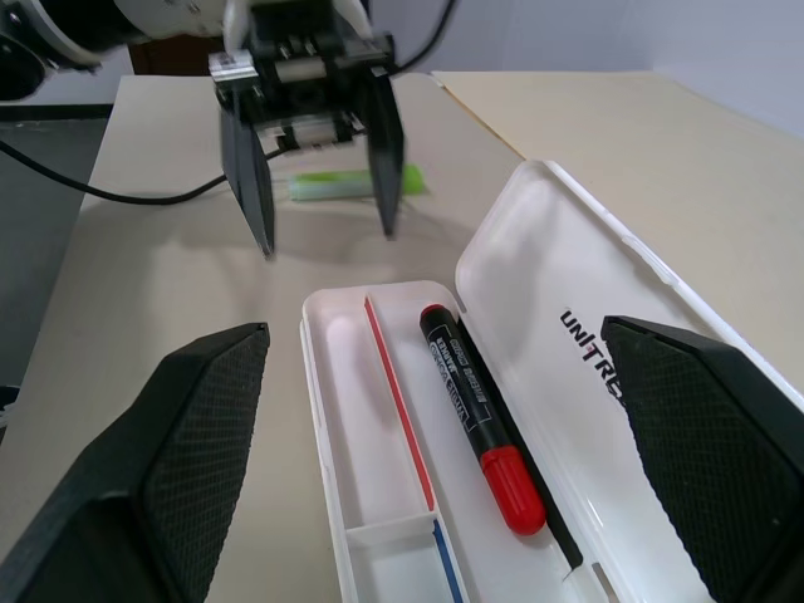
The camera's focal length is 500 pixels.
Estimate how far from the lens the red marker is. Give it in millimeters. Format: JSON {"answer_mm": 220}
Please work out how wide the red marker is. Give it in millimeters. Format: JSON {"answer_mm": 16}
